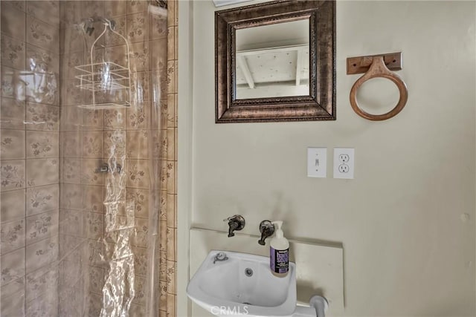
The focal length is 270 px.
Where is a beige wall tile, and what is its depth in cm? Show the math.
Location: (42, 35)
Edges: (26, 21), (59, 48)
Span in the image = sqrt((59 - 26)^2 + (48 - 21)^2) = 43 px
Physical span: about 19.3 cm
Distance = focal length * physical span / span in the image = 270 * 19.3 / 43 = 121.2 cm
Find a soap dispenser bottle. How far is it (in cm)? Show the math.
Location: (279, 252)
Edges: (278, 220), (280, 277)
Span in the image = sqrt((280 - 278)^2 + (277 - 220)^2) = 57 px
Physical span: about 22.3 cm
Distance = focal length * physical span / span in the image = 270 * 22.3 / 57 = 105.6 cm
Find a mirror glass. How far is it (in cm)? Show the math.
Location: (273, 60)
Edges: (236, 98), (309, 20)
Span in the image = sqrt((309 - 236)^2 + (98 - 20)^2) = 107 px
Physical span: about 47.3 cm
Distance = focal length * physical span / span in the image = 270 * 47.3 / 107 = 119.4 cm
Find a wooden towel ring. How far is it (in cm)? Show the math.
Location: (379, 73)
Edges: (375, 120), (383, 57)
Span in the image = sqrt((383 - 375)^2 + (120 - 57)^2) = 64 px
Physical span: about 24.8 cm
Distance = focal length * physical span / span in the image = 270 * 24.8 / 64 = 104.6 cm
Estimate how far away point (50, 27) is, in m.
1.234
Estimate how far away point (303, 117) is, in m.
1.167
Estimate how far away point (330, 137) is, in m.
1.144
